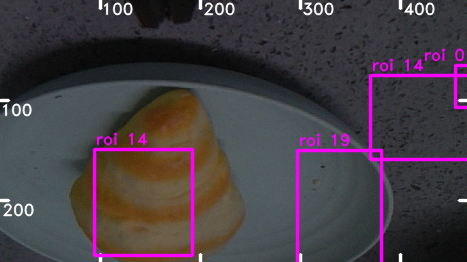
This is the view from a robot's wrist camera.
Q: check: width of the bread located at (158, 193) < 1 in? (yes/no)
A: no
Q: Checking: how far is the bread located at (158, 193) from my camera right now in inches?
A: ~8.0 in
